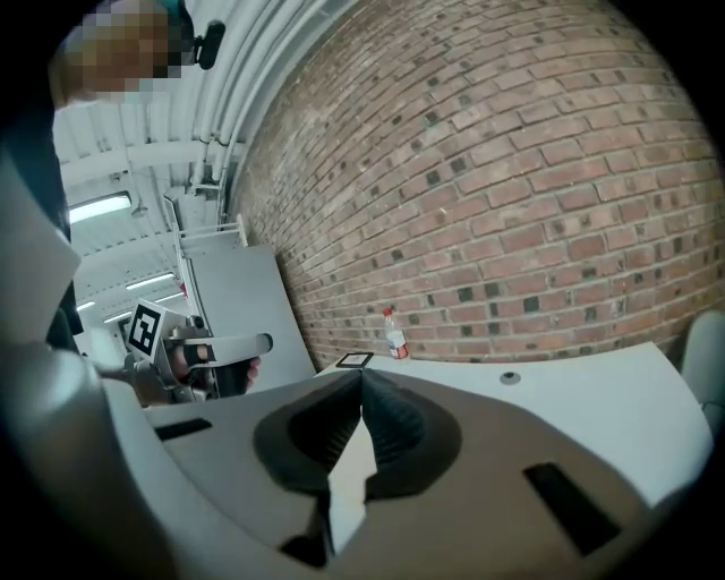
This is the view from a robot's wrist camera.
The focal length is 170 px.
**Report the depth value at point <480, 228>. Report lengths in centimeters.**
Depth: 39.1 cm.

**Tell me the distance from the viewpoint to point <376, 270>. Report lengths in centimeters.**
Depth: 65.0 cm.

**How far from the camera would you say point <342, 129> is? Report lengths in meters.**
I'd say 0.549 m.

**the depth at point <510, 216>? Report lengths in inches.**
13.2 in.

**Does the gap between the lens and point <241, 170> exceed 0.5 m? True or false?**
true

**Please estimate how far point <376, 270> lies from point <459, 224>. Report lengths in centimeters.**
roughly 33.0 cm

